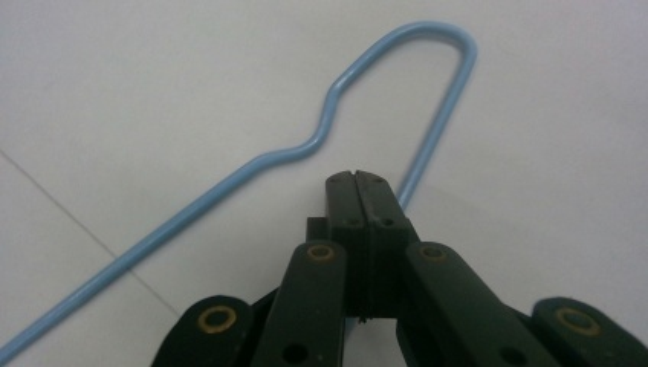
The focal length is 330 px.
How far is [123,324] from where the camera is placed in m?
0.11

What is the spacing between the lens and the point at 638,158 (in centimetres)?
11.0

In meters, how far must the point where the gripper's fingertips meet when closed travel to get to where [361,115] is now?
0.03

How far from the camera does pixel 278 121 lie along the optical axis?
0.408 ft

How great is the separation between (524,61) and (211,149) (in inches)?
4.77

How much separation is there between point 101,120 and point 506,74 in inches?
6.17

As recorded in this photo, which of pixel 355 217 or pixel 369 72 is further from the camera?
pixel 369 72

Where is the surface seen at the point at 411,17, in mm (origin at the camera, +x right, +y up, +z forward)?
(35, 66, 132)

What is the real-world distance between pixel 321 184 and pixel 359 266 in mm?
51

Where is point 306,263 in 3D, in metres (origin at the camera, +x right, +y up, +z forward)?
(-0.003, -0.015, 0.061)

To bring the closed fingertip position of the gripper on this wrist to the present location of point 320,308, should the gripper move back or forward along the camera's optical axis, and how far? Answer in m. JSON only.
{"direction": "back", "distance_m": 0.063}

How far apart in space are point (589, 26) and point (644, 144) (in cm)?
4.8

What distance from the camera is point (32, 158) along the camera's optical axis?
12.9 cm

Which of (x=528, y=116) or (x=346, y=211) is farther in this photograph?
(x=528, y=116)

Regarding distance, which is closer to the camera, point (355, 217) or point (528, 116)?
point (355, 217)

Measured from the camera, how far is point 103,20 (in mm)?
143

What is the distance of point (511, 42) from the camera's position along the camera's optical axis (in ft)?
0.41

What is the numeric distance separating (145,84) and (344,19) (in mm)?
84

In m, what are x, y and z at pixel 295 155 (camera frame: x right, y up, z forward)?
(-0.010, 0.010, 0.119)

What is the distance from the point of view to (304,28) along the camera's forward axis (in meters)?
0.13

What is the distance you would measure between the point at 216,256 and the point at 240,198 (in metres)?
0.02

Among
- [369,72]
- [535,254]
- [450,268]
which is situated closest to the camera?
[450,268]

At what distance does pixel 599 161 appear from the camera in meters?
0.11

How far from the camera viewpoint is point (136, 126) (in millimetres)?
129

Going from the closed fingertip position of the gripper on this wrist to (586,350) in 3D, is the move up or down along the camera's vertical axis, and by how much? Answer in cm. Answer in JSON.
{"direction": "down", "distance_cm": 1.6}

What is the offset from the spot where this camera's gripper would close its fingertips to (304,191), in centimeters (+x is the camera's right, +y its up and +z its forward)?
(-1.5, 0.3, 0.4)

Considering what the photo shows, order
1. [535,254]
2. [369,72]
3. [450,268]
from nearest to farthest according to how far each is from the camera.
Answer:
1. [450,268]
2. [535,254]
3. [369,72]
